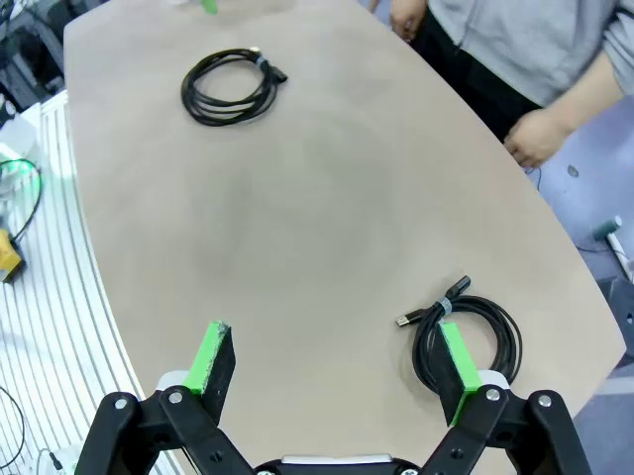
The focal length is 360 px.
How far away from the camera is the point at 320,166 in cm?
46.0

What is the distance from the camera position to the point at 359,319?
0.392 metres

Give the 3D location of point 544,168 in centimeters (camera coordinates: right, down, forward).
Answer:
(116.4, -40.0, 155.8)

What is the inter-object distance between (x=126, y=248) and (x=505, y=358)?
487 mm

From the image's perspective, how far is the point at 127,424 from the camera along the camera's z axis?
78 mm

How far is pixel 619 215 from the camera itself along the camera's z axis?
1.488 m

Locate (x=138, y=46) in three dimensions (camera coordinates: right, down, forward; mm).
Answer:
(-352, -389, 553)

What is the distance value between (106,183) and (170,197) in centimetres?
11.4

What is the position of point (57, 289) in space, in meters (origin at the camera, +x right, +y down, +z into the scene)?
(-0.482, 0.080, 0.530)

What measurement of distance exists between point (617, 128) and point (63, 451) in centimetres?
305.8

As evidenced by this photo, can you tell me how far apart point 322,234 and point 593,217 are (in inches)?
70.19

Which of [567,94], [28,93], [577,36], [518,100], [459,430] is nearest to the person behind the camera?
[459,430]

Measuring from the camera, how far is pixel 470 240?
42.9 cm

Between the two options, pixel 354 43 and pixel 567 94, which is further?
pixel 354 43

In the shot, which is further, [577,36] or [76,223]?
[76,223]

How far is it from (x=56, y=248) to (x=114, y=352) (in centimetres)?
24.7

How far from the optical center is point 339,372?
370 mm

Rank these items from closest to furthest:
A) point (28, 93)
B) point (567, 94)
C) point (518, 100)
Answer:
point (567, 94) < point (518, 100) < point (28, 93)

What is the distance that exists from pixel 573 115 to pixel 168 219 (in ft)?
2.100

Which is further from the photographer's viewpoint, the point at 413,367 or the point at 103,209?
the point at 103,209

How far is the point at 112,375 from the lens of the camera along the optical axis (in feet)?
1.590

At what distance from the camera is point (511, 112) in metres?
0.568

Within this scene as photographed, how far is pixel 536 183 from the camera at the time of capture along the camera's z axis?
152.0 cm
